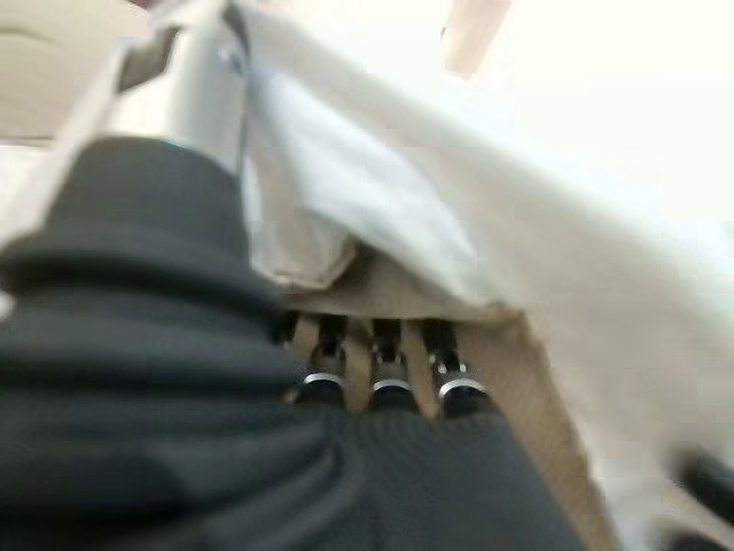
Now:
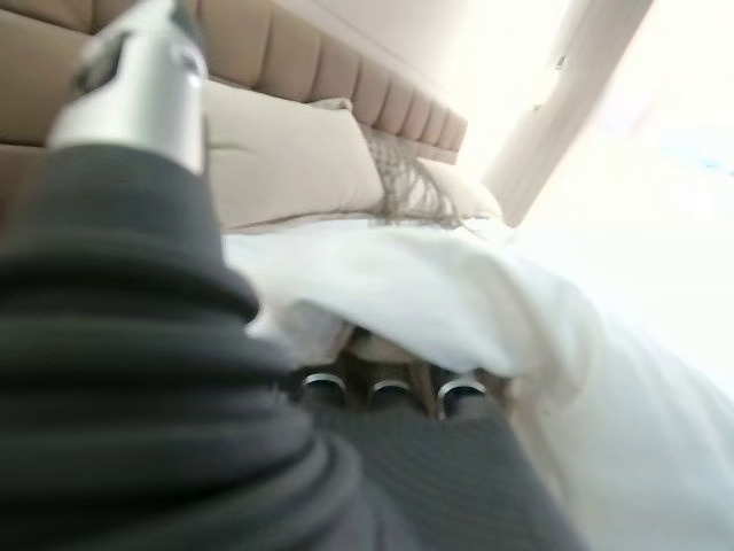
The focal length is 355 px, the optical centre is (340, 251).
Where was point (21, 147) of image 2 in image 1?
out of view
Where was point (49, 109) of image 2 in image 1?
out of view
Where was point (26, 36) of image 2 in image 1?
out of view
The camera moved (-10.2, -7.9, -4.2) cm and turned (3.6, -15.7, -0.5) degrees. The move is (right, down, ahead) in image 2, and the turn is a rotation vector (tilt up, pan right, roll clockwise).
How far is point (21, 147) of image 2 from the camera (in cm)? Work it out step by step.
In image 1: out of view, so can't triangulate
Depth ≈ 64.1 cm
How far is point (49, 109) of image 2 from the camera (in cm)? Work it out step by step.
In image 1: out of view, so can't triangulate
Depth ≈ 65.1 cm
